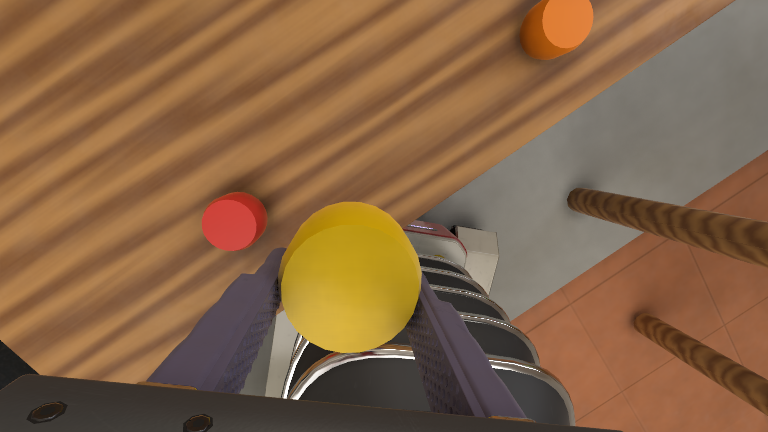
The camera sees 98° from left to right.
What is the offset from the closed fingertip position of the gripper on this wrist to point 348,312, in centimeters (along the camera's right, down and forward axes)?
(0.6, 0.7, -5.2)

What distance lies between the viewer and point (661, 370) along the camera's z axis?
3.714 ft

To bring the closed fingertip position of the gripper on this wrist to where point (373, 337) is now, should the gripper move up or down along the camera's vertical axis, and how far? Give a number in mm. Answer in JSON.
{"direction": "down", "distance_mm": 19}

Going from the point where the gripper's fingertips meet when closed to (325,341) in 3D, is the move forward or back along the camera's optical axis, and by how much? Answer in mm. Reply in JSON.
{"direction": "back", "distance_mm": 50}

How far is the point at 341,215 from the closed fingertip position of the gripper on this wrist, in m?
0.065

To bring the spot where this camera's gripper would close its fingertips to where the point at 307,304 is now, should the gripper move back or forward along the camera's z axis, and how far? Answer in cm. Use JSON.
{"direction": "back", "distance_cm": 5.4}

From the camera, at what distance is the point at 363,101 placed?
42.9 cm

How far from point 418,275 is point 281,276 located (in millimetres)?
61

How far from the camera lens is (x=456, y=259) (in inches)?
29.01

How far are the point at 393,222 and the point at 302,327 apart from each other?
0.064 m

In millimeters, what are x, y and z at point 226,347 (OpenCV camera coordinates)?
(-46, 39, 99)

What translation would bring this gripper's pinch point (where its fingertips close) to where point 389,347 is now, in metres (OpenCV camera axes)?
(0.028, 0.102, 0.152)

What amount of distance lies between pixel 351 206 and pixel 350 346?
0.066 m

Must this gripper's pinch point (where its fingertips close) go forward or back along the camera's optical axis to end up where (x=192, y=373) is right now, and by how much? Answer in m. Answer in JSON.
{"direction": "back", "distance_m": 0.118}

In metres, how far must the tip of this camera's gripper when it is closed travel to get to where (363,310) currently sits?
0.053

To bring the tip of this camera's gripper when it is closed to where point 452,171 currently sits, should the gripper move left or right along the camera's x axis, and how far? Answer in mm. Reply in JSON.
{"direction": "right", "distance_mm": 116}

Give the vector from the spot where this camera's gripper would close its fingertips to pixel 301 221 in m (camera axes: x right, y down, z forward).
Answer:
(-0.088, -0.029, 0.248)

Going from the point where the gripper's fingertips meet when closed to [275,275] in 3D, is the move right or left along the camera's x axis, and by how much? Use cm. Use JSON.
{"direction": "left", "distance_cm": 2.8}

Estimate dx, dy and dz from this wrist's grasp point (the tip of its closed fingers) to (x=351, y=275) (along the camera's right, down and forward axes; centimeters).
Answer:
(0.8, -1.0, -5.5)

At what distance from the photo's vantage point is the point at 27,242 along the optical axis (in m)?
0.423
